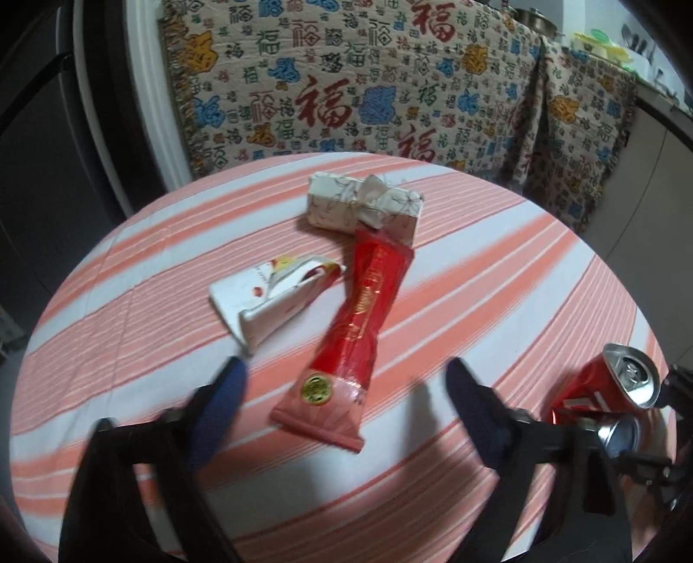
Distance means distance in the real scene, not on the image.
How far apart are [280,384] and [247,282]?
0.237 feet

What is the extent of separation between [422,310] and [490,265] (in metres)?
0.08

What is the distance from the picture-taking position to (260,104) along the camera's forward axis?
1.414 ft

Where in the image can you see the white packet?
(269, 299)

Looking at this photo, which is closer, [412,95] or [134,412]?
[134,412]

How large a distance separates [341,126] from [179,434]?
1.998 feet

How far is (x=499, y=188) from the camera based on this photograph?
27.7cm

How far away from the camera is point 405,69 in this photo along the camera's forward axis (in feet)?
1.41

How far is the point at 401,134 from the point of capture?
0.57 metres

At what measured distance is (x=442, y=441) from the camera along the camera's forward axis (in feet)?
0.36

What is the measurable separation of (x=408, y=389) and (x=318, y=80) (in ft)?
1.83

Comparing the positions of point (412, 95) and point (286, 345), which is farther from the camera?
point (412, 95)

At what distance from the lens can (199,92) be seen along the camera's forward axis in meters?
0.36

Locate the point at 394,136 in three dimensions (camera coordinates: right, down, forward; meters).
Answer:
(0.122, -0.364, 0.569)

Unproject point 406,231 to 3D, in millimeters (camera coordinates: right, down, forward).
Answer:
(39, -35, 164)

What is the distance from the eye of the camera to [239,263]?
186 mm

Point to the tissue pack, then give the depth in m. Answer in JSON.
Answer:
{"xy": [364, 206], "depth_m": 0.161}

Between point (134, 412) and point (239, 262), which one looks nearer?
point (134, 412)

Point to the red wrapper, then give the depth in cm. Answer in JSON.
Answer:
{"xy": [360, 321], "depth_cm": 11.9}

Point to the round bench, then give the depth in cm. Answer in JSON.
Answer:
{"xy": [130, 312], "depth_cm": 15.5}

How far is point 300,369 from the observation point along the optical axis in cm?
13.7
